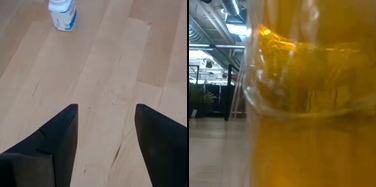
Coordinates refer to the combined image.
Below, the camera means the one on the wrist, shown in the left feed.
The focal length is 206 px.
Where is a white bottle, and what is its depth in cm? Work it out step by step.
Location: (61, 5)
Opposite edges: (48, 8), (75, 3)
Size in the image = sqrt((75 - 48)^2 + (8 - 3)^2) = 27 px
Physical size ≈ 5.0 cm
Distance = focal length * physical size / size in the image = 206 * 5.0 / 27 = 38.1 cm
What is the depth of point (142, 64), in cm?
36.2
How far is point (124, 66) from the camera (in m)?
0.364
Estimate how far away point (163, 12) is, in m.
0.405
